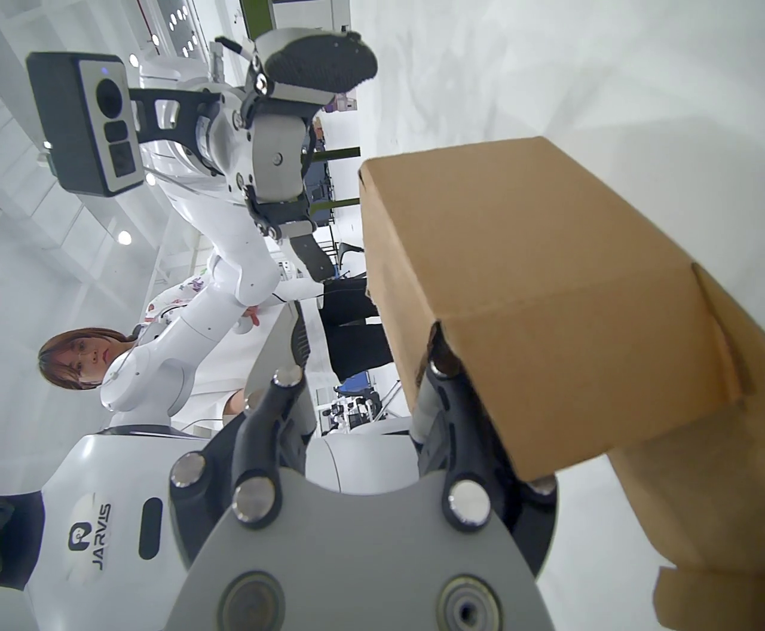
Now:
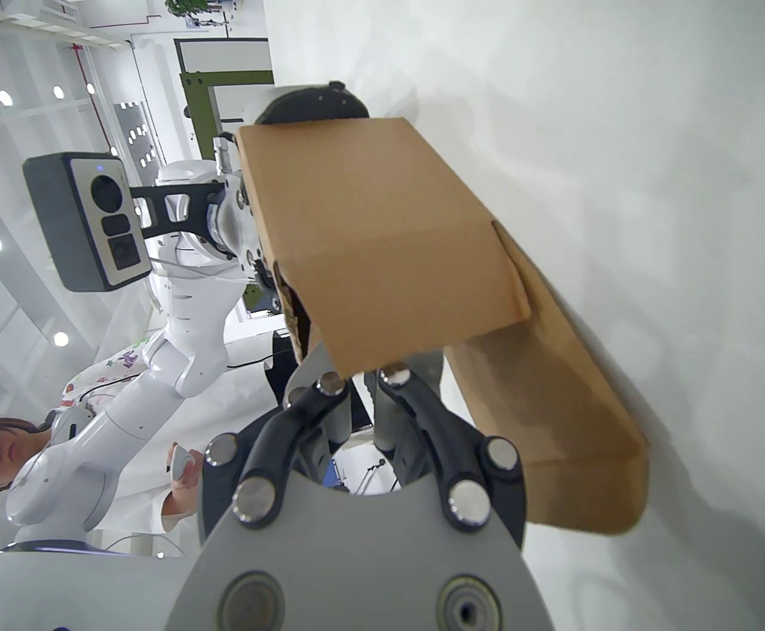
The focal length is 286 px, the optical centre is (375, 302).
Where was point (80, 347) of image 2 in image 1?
[143, 246]
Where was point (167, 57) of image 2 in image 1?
out of view
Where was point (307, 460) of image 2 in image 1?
on the gripper
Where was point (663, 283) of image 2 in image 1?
out of view
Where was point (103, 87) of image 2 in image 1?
out of view
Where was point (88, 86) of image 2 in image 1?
out of view
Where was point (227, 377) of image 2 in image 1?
[281, 291]
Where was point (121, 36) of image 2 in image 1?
out of view
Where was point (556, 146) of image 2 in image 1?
out of view
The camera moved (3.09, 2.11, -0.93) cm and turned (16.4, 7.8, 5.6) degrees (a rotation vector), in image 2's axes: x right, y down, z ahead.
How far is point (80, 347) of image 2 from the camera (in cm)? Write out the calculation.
Same point in image 1: (143, 246)
Lens distortion: too large to triangulate
Estimated depth ≈ 451.5 cm
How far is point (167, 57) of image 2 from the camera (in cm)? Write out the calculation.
Same point in image 1: out of view, so can't triangulate
Estimated depth ≈ 455.4 cm
